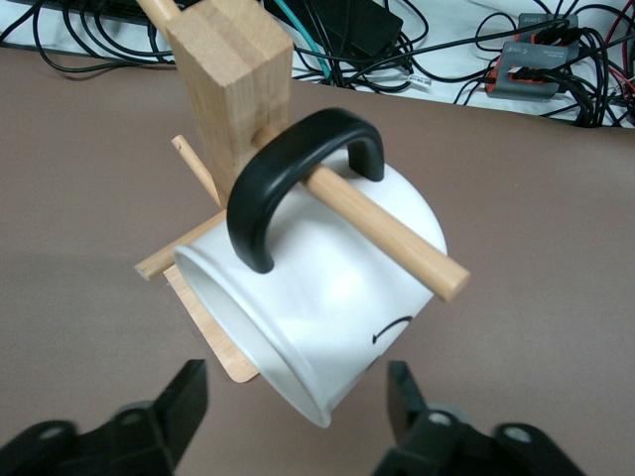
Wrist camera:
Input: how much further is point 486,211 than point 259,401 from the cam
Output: 0.094 meters
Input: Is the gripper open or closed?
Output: The gripper is open.
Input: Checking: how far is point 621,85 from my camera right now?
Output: 0.568 meters
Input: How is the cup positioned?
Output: hanging on a wooden peg
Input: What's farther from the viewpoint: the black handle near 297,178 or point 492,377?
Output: Point 492,377
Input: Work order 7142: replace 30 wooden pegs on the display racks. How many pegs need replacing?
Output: The work order calls for replacing 30 pegs.
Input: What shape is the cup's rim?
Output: Round
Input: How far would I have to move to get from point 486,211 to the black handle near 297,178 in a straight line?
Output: 0.432 meters
